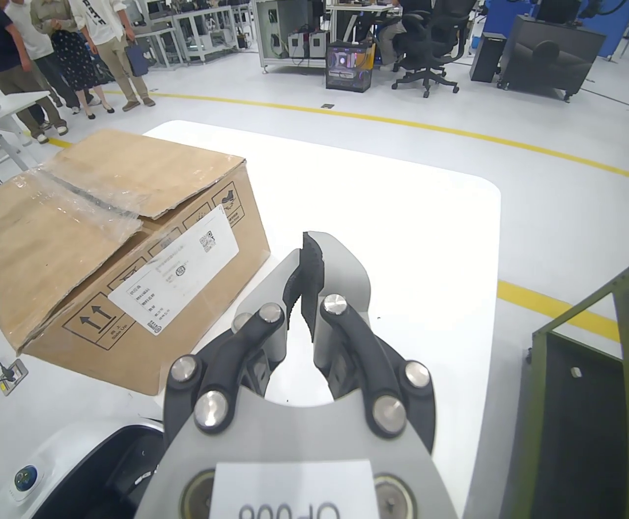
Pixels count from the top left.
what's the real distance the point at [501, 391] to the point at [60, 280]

111.7 centimeters.

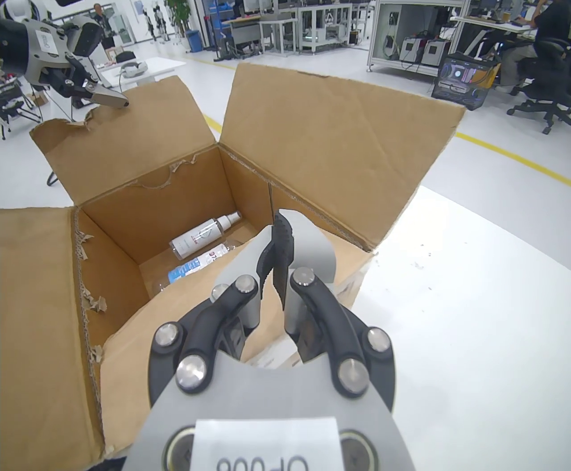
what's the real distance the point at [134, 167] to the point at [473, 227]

58.9 centimeters.

